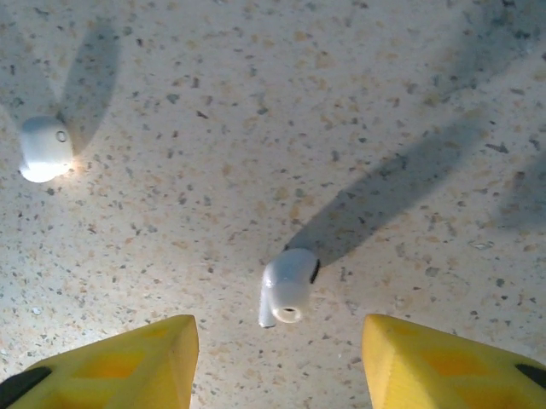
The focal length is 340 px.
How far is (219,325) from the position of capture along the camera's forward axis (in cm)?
12.6

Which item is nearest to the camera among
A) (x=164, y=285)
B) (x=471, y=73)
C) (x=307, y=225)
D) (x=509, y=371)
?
(x=509, y=371)

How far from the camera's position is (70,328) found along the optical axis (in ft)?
0.500

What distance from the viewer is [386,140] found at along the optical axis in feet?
0.307

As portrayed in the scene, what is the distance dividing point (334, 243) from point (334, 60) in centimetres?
5.4

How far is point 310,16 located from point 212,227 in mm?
72

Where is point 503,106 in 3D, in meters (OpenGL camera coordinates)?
(0.058, 0.026, -0.083)

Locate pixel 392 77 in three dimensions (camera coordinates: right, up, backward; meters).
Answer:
(0.032, 0.035, -0.090)

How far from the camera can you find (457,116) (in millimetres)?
87

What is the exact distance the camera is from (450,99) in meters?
0.087

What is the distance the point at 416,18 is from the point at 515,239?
0.211 ft

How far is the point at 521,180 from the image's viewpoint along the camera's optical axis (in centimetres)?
8.6

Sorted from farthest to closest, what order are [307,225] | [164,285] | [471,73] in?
1. [164,285]
2. [307,225]
3. [471,73]

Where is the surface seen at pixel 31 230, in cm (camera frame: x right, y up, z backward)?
(-10.7, -1.0, -14.6)

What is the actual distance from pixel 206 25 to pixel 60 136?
67 millimetres

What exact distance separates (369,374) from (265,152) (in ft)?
0.229

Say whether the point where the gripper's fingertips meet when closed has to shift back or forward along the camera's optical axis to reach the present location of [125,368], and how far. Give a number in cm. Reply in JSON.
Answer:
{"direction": "back", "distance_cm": 2.1}

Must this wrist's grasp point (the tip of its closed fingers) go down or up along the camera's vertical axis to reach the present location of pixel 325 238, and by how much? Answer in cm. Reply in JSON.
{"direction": "up", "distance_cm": 2.5}

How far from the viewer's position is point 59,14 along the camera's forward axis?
0.116 metres

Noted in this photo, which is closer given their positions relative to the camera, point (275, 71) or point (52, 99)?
point (275, 71)

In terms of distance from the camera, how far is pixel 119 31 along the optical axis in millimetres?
111

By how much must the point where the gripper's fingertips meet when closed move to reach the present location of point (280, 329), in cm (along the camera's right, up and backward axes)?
(0.1, -0.8, -2.5)

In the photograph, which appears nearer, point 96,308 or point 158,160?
point 158,160

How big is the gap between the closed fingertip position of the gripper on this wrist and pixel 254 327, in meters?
0.031

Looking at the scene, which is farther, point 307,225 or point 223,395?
point 223,395

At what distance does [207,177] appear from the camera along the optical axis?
113 millimetres

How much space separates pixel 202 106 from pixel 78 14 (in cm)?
5.6
